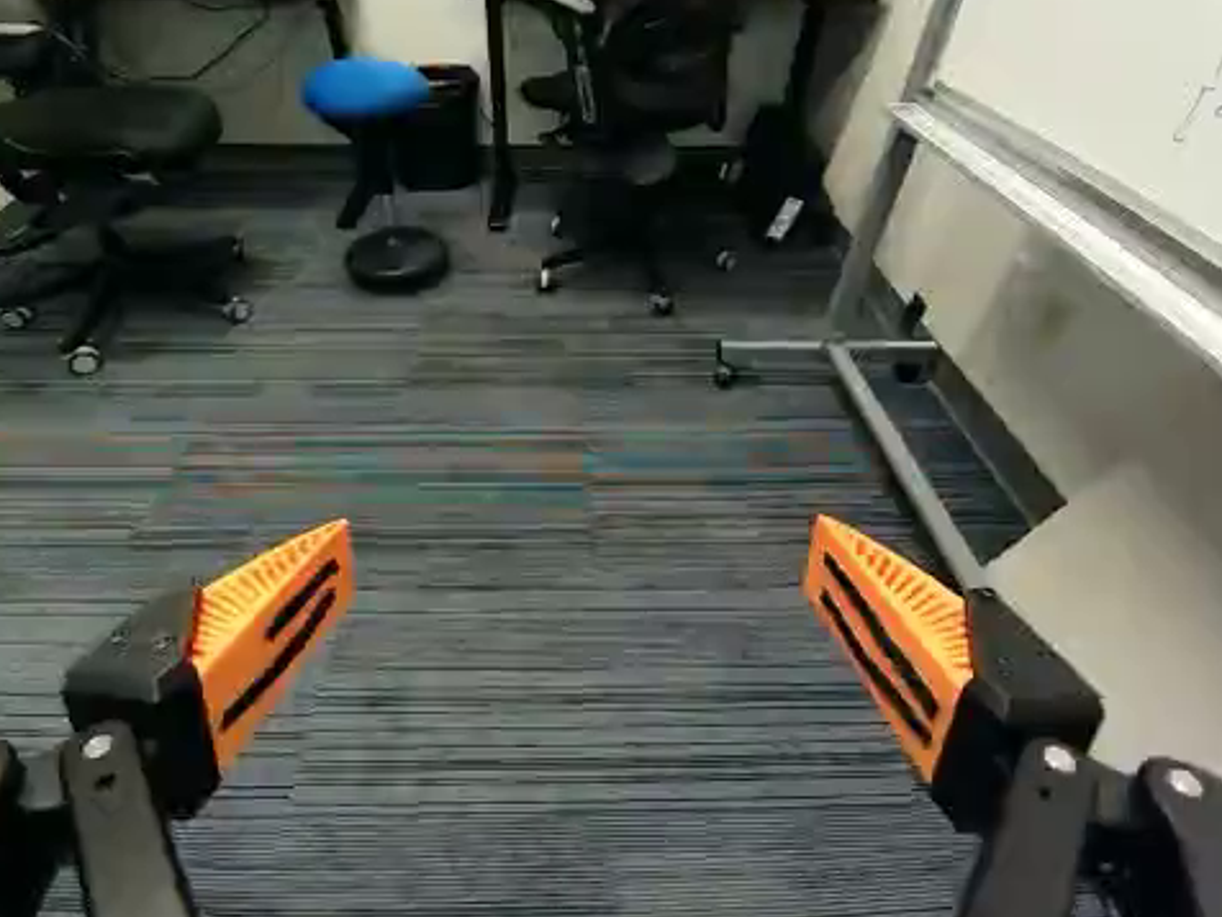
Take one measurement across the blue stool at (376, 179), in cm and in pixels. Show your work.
True size ≈ 61.5 cm
Opposite edges: (363, 58), (389, 290)
Apparent size = √((389 − 363)² + (290 − 58)²) = 233 px
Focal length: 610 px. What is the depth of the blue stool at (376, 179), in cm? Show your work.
Distance = focal length × true size / apparent size = 610 × 61.5 / 233 = 161.0 cm
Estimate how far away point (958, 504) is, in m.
1.282
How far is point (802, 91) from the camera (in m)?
2.322
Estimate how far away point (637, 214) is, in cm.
204.8
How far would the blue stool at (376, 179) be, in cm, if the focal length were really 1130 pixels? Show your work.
Distance = focal length × true size / apparent size = 1130 × 61.5 / 233 = 298.3 cm
